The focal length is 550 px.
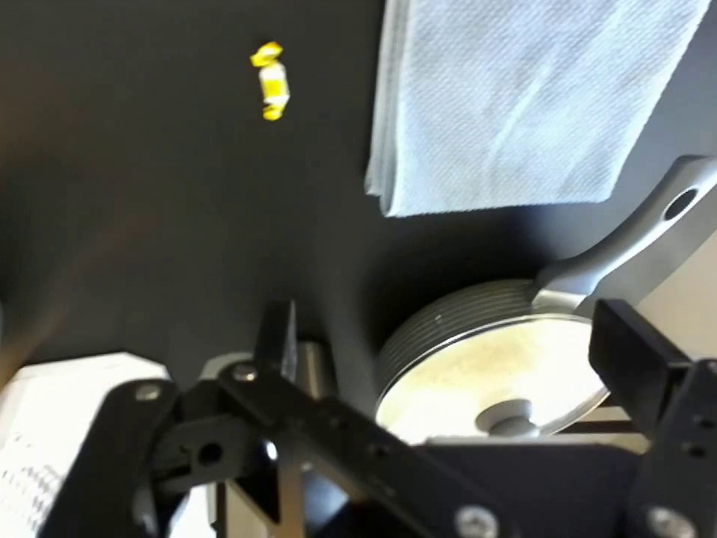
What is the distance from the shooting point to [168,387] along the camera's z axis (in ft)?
0.355

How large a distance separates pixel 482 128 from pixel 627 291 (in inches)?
13.34

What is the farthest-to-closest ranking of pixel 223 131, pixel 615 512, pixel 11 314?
pixel 11 314, pixel 223 131, pixel 615 512

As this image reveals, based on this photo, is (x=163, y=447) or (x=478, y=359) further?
(x=478, y=359)

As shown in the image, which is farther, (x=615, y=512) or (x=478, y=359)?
(x=478, y=359)

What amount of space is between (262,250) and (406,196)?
143mm

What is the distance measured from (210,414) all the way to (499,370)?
51.2cm

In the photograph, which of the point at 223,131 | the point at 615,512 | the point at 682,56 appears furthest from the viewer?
the point at 682,56

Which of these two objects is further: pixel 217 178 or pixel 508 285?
pixel 508 285

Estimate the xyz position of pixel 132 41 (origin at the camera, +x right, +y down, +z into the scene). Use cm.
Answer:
(-14.4, -14.5, 34.5)

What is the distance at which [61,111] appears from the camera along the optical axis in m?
0.368

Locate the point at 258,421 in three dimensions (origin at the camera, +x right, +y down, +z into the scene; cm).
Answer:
(-1.9, 2.8, 10.0)

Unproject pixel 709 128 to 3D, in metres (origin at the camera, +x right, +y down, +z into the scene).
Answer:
(0.305, -0.122, 0.486)

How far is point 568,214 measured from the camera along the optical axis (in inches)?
20.99

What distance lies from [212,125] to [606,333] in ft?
1.061

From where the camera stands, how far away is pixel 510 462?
0.092 m

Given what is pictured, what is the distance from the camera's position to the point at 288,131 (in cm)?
41.2

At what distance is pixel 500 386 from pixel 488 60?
0.362 meters

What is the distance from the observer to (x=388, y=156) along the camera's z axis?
1.389 feet

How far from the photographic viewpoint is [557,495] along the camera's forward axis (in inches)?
3.35

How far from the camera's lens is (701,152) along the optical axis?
0.505m

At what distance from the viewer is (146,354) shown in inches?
22.41

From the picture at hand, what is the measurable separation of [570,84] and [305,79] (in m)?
0.194
